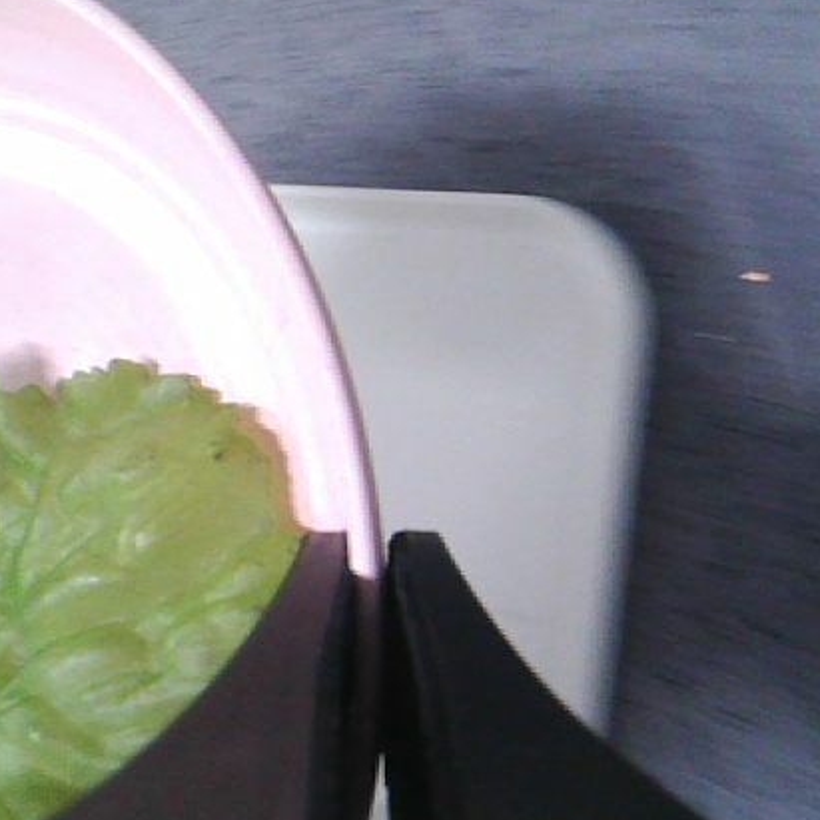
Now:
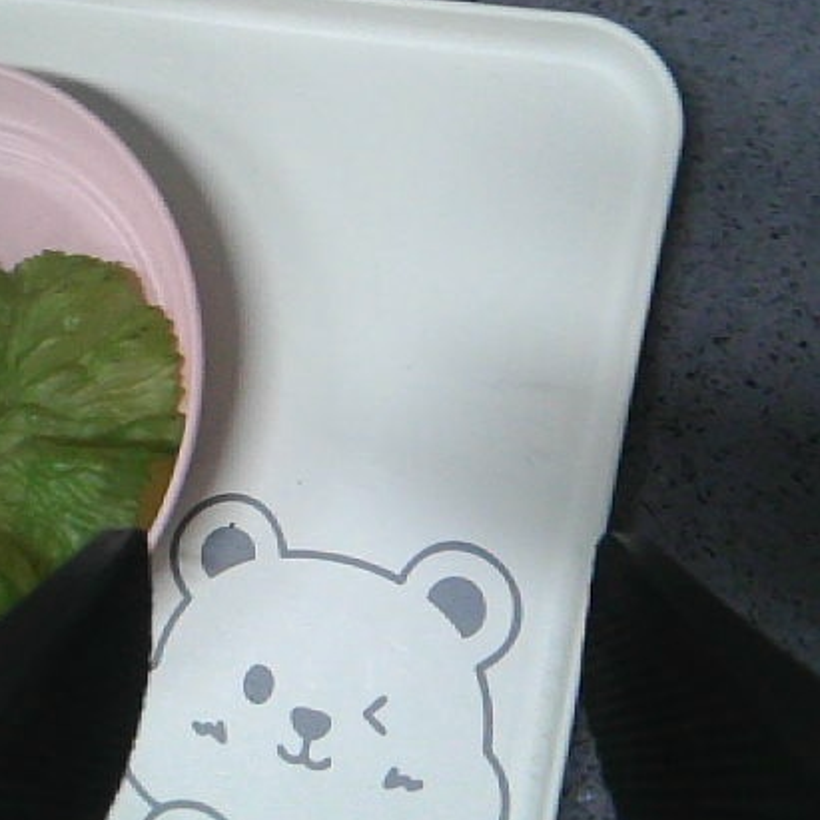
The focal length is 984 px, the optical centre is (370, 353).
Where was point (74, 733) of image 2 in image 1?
on the gripper
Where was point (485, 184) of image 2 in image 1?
[409, 378]
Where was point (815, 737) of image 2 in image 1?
on the gripper
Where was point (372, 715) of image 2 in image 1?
out of view
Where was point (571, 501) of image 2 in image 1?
hidden
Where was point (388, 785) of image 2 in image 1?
out of view
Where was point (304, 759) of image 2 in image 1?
out of view
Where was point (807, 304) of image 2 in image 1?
[753, 513]
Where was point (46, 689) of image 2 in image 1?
on the gripper
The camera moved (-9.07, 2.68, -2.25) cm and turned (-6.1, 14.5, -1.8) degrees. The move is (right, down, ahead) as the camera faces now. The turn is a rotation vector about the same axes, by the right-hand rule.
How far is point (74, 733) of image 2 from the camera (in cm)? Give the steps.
In image 1: it moves with the camera, so can't triangulate
Depth by eye ≈ 9.0 cm
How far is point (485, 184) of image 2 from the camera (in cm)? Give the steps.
In image 1: (409, 378)
Lens distortion: small
Without the rotation = (409, 378) rotated by (6.1, -14.5, 1.8) degrees = (157, 269)
Shift in x = 157 - 485 = -328 px
Pixels from centre = 157 - 370 = -213 px
Depth = (focal length · move right - pixels from centre · move ahead) / shift = (984 · (-9.07) - (-213) · (-2.25)) / (-328) = (-8924.88 - 479.25) / (-328) = -9404.13 / (-328) = 28.7 cm
